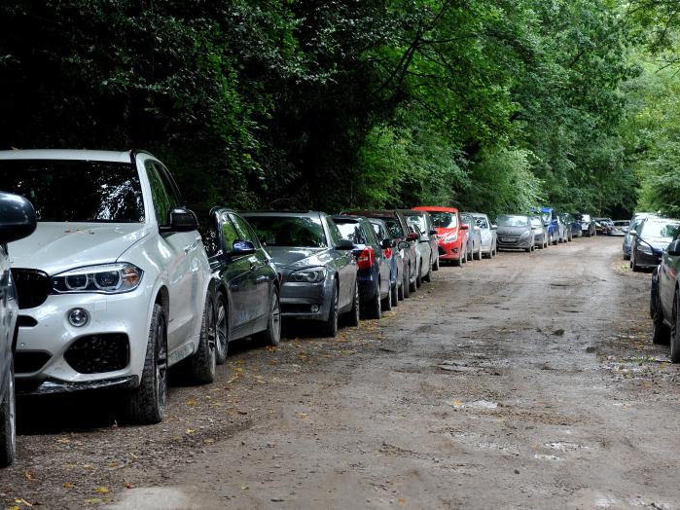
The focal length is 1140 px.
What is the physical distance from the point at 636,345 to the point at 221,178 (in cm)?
799

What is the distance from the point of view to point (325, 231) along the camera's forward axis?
1544 centimetres

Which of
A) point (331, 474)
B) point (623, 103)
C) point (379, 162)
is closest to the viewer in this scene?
point (331, 474)

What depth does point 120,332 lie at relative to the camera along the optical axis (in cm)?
735

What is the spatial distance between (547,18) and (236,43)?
77.6ft

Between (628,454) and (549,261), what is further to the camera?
(549,261)

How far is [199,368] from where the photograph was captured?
32.2 ft

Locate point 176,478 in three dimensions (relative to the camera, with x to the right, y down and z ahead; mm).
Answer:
(-898, 1227, 6256)

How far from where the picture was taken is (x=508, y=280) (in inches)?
1094

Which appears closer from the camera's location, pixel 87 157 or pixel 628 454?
pixel 628 454

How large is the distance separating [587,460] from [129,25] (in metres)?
8.48

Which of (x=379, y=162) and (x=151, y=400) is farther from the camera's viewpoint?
(x=379, y=162)

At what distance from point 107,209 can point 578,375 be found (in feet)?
16.6

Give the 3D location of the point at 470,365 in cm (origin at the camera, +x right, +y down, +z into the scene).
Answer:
(135, 114, 1173)

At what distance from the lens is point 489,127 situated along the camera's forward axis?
29398 mm

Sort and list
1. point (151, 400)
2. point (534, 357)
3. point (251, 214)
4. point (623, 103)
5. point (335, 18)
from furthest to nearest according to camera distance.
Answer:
point (623, 103)
point (335, 18)
point (251, 214)
point (534, 357)
point (151, 400)

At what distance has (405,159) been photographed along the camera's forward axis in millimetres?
33007

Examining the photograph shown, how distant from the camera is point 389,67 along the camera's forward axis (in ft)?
90.5

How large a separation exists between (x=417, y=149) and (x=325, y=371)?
2602 cm

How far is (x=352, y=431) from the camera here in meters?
7.74

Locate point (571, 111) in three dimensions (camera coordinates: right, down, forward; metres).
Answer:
(7.70, -4.77, 37.67)

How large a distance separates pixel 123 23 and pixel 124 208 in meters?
5.17

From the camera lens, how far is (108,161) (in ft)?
29.2
